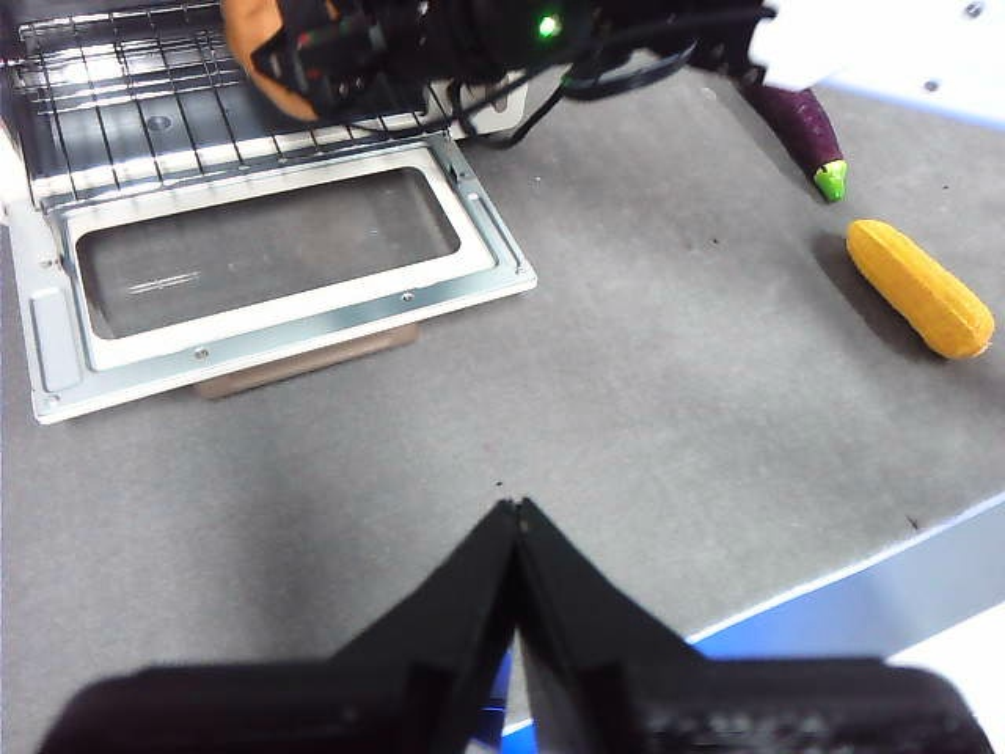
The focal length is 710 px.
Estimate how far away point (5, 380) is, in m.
0.424
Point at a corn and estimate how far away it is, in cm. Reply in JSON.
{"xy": [939, 307], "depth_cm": 51.6}
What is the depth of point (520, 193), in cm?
56.2
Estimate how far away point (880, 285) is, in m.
0.547
